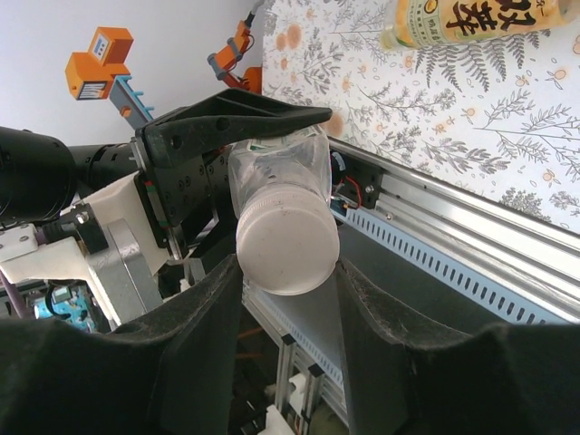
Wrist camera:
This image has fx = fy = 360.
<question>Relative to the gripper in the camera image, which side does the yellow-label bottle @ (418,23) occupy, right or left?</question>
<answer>right</answer>
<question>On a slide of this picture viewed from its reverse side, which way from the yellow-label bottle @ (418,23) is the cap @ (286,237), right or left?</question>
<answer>right</answer>
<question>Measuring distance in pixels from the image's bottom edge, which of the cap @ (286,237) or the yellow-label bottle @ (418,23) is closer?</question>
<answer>the cap</answer>
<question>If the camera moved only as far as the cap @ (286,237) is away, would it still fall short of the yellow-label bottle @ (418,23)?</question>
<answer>yes</answer>
